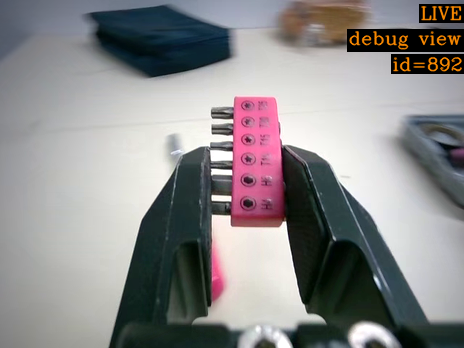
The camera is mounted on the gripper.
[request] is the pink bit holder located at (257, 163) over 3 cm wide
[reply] No
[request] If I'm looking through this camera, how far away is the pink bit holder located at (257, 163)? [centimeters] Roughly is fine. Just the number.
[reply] 9
